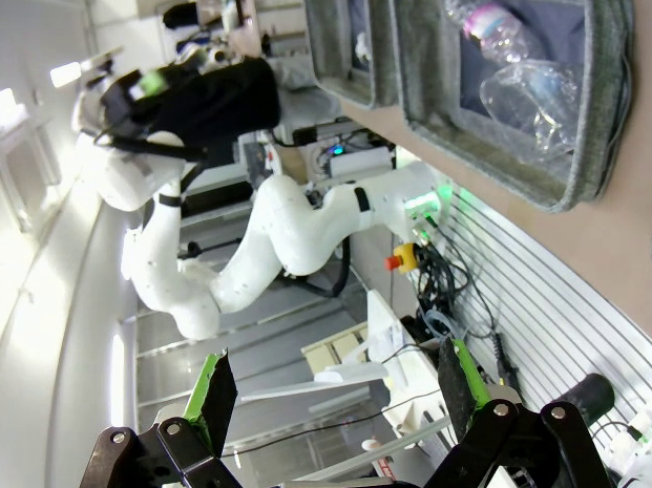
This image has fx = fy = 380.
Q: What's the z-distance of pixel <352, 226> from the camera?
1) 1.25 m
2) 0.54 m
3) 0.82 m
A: 3
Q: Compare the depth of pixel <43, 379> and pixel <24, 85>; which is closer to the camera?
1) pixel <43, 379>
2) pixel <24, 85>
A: 1
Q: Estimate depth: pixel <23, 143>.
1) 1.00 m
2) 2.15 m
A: 2
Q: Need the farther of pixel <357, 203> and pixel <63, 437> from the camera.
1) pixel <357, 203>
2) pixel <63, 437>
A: 2
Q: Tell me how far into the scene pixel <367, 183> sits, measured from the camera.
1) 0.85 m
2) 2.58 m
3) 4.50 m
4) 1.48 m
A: 1
